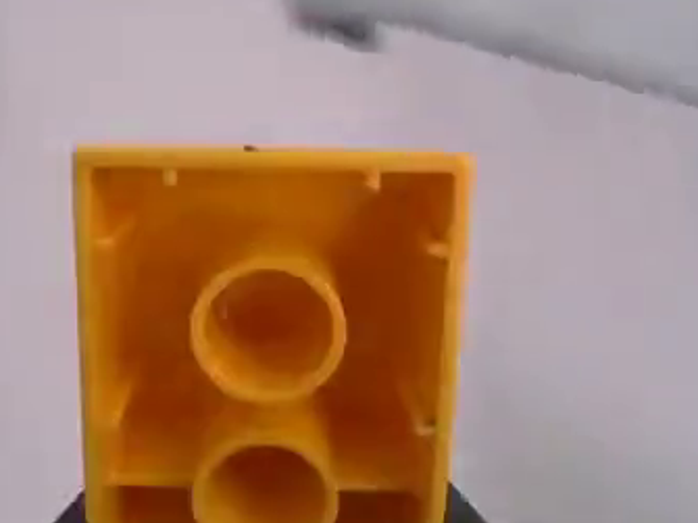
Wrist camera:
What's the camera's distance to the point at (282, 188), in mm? 74
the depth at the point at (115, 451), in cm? 7.3
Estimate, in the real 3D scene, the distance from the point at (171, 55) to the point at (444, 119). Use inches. 7.8
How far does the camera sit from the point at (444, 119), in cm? 55.3
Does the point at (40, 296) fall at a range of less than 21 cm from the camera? No
